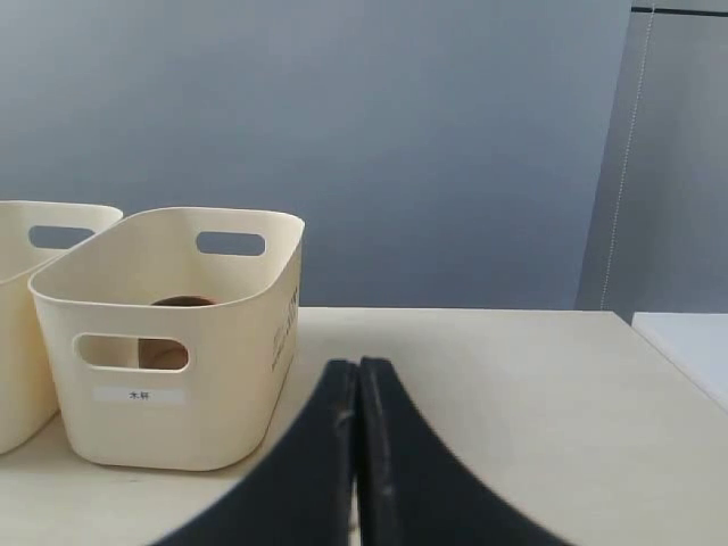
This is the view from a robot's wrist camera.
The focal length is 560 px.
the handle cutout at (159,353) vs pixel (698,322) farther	Pixel (698,322)
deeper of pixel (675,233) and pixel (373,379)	Pixel (675,233)
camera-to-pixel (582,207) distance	0.976 m
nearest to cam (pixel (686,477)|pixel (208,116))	Pixel (686,477)
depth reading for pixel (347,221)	0.974 m
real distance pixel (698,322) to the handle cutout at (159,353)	0.611 m
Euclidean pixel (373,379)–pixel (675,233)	1.029 m
